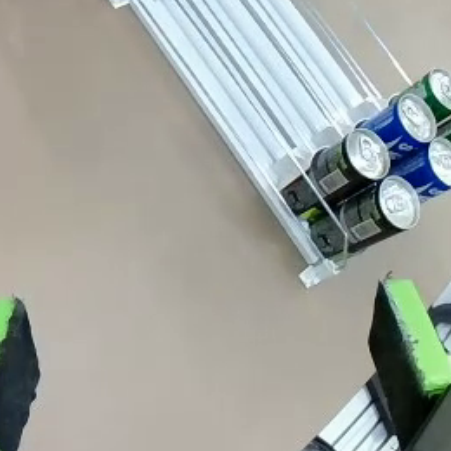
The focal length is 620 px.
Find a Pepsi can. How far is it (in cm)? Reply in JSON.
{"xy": [405, 124], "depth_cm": 57.6}
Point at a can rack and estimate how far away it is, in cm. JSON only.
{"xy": [278, 84], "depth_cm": 72.2}
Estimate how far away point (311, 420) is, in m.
0.572
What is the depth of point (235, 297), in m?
0.595
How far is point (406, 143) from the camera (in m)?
0.581
